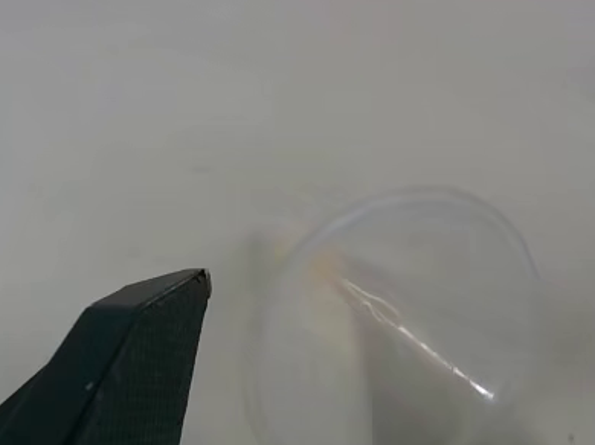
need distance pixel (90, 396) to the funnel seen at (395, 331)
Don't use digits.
Twelve centimetres.
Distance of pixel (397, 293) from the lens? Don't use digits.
Eighteen centimetres.
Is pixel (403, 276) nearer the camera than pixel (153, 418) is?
No.
